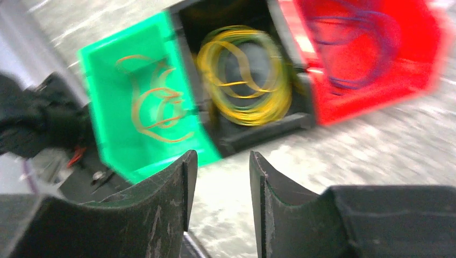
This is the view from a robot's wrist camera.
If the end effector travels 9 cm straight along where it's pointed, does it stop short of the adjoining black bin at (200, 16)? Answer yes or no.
Yes
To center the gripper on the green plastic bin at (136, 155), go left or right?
left
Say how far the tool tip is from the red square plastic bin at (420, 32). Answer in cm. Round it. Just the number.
23
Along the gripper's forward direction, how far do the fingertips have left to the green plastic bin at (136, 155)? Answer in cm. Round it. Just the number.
9
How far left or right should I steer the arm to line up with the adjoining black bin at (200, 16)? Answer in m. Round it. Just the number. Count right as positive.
-0.03
